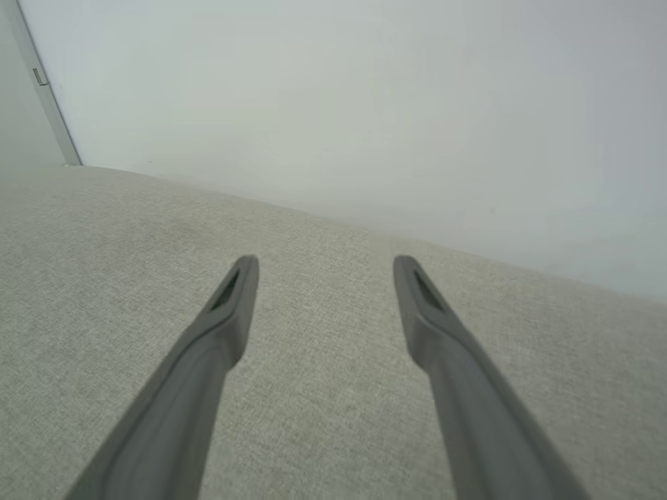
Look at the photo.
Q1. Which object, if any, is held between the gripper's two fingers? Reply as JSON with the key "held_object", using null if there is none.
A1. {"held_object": null}

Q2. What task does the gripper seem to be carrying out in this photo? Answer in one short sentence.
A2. No clear task is under way, as the open gripper is just facing a bare surface and a plain wall.

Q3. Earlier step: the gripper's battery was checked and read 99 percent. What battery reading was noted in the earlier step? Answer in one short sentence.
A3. The battery reading was 99 percent.

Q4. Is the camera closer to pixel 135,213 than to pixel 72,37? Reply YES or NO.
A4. YES.

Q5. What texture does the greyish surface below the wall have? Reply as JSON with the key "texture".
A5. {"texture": "fine, speckled"}

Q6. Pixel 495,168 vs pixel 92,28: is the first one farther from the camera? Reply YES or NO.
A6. NO.

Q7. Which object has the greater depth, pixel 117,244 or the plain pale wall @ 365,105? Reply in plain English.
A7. The plain pale wall @ 365,105 is farther.

